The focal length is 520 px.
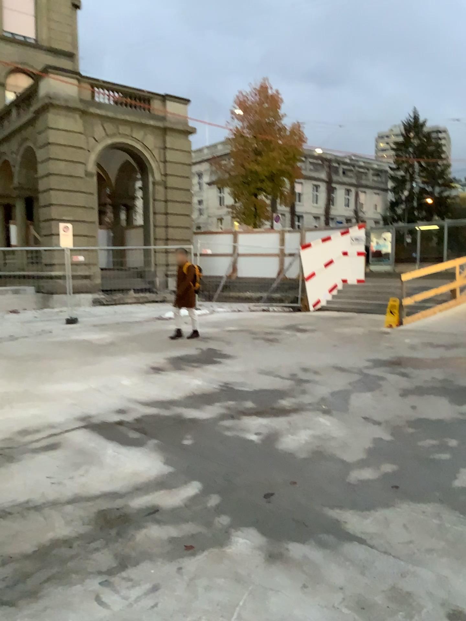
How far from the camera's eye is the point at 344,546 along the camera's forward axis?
267 cm

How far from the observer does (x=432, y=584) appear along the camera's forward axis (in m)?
2.35

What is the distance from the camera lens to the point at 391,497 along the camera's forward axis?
3195mm

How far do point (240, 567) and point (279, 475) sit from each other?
1088 mm

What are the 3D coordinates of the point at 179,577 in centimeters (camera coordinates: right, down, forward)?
(-25, 131, 247)

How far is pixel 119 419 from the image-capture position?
16.2ft

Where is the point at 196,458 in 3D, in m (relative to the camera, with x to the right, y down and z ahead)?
(-0.27, 1.18, 3.93)

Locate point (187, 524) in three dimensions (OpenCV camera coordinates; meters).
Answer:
(-0.26, 1.26, 2.94)

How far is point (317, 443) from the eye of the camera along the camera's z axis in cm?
417

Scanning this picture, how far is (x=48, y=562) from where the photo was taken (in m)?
2.62

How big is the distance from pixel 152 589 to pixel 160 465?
4.70ft

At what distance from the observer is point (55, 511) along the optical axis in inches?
124

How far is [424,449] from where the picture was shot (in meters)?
3.99

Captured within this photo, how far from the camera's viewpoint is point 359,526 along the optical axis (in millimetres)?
2854
